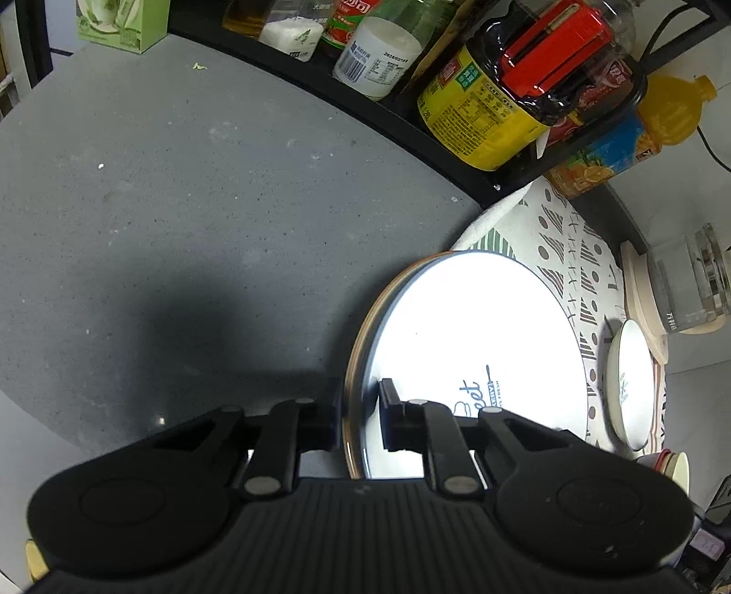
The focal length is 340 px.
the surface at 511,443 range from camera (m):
0.07
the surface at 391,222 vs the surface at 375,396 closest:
surface at 375,396
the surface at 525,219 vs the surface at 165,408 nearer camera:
surface at 165,408
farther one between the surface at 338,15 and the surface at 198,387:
surface at 338,15
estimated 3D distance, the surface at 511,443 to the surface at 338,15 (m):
0.32
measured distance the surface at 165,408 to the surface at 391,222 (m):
0.19
